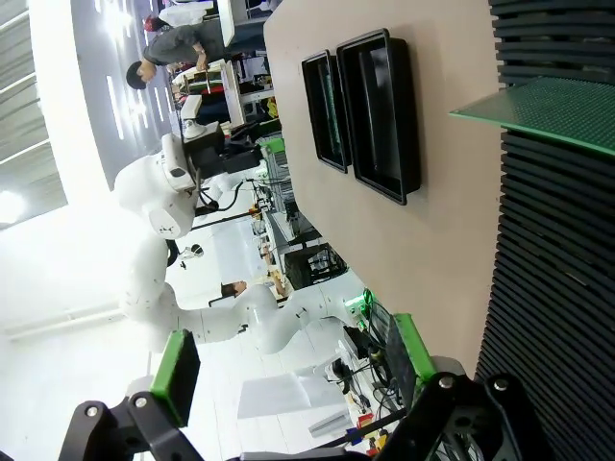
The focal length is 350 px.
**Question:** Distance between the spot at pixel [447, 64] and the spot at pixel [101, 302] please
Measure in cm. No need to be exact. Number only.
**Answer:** 501

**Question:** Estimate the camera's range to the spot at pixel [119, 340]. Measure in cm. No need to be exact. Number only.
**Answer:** 393

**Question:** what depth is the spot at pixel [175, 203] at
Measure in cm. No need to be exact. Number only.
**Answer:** 59

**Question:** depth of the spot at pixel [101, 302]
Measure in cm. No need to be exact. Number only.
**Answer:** 416

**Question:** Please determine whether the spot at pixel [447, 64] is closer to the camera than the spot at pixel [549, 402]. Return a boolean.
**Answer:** false

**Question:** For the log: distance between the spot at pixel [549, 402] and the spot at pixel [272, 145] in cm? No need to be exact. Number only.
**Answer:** 238

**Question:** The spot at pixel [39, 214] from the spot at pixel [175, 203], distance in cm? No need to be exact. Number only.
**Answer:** 429

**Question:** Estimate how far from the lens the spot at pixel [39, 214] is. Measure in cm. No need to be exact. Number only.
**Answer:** 347

